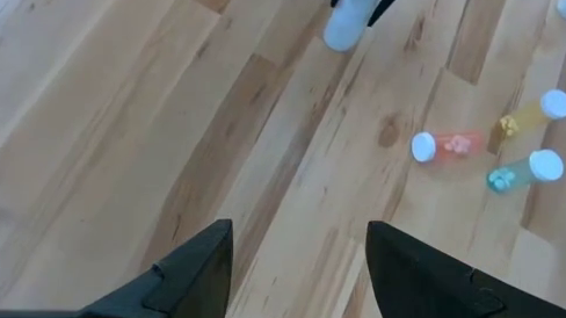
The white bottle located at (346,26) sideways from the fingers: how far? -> Right 5.6cm
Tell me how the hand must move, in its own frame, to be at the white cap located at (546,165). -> Right 22.0cm, down 4.5cm, forward 20.1cm
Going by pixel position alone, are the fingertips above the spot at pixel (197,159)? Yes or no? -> No
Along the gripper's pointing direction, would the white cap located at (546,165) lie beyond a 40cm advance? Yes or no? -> No
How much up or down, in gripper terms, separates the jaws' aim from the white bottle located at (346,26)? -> Up 6.6cm
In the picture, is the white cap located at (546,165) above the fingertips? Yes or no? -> Yes
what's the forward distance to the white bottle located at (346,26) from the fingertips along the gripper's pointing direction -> 27.3cm
